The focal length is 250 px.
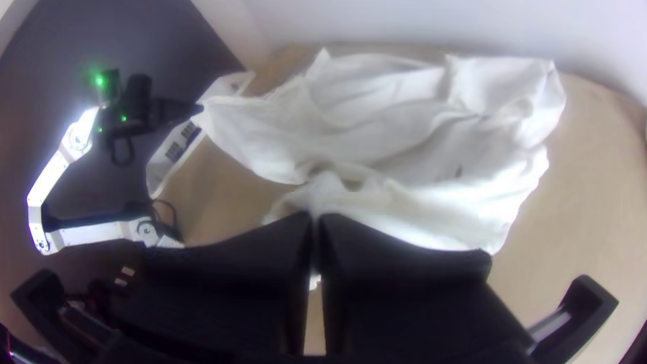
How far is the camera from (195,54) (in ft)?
4.309

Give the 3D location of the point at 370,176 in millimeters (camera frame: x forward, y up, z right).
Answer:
(332, 7, 64)

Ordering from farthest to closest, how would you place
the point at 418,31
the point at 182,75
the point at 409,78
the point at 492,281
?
the point at 182,75, the point at 418,31, the point at 409,78, the point at 492,281

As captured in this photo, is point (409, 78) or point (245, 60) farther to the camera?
point (245, 60)

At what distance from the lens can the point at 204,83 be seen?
1424 millimetres

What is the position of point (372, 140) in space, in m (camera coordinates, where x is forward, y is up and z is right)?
(0.381, 0.064, 0.077)

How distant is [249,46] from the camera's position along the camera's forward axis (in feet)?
4.068

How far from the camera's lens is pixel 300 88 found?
1.620ft

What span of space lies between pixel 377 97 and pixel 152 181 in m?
0.812

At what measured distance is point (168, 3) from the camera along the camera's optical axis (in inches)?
40.42

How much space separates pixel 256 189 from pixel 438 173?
32.2 cm

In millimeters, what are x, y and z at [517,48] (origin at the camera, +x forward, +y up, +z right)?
(379, 289, 460)

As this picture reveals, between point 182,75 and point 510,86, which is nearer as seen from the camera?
point 510,86

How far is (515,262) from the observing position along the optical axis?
20.4 cm

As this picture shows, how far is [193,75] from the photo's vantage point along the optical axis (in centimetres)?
135.7

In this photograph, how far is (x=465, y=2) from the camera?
1.234 feet

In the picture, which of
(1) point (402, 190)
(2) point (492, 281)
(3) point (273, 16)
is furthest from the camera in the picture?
(3) point (273, 16)

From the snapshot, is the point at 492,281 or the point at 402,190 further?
the point at 402,190

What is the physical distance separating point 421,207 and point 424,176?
49 millimetres

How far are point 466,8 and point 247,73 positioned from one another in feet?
2.384

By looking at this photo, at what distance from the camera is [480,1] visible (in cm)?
34.7

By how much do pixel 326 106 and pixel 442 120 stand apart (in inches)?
8.86

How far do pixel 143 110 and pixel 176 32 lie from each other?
136.0 centimetres
